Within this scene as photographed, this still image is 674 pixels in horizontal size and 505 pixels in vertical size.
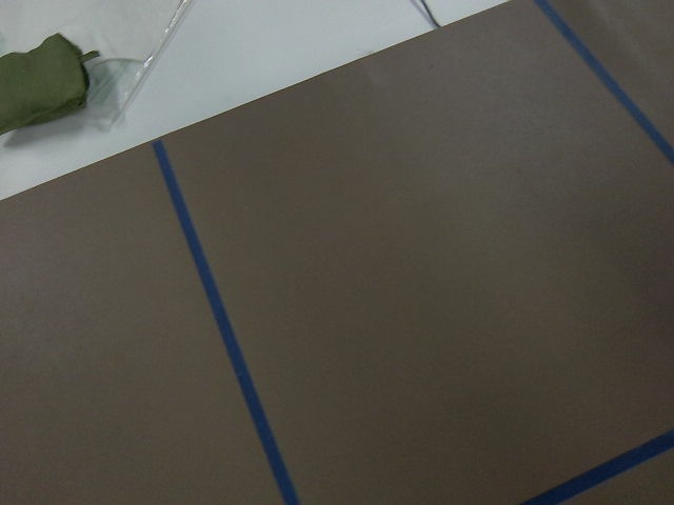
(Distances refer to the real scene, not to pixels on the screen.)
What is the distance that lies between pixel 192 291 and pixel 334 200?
0.462ft

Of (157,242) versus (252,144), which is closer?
(157,242)

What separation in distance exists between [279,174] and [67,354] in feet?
0.743

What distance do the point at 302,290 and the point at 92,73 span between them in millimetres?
435

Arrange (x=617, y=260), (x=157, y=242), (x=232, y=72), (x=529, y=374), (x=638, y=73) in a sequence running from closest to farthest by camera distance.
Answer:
(x=529, y=374) < (x=617, y=260) < (x=157, y=242) < (x=638, y=73) < (x=232, y=72)

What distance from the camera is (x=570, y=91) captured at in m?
0.444

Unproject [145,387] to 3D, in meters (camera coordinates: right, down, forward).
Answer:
(-0.147, 0.102, 0.376)

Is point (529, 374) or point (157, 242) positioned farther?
point (157, 242)

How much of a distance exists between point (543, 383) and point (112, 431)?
1.054 ft

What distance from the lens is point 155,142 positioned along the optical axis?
45.4 centimetres

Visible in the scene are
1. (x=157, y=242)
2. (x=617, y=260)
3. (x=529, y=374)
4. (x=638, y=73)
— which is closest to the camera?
(x=529, y=374)

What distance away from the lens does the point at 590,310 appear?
14.67 inches

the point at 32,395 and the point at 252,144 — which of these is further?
the point at 252,144

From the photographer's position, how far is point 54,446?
1.196ft

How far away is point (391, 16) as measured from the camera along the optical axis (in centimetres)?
62.2

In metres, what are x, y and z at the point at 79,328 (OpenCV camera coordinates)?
(-0.208, 0.059, 0.396)

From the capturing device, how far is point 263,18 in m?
0.627

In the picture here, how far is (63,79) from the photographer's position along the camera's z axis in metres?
0.565

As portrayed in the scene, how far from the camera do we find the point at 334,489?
342 millimetres

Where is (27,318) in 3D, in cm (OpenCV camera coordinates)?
(-25.4, 5.2, 40.1)

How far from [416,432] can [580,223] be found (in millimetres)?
214

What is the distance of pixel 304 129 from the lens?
0.448 metres
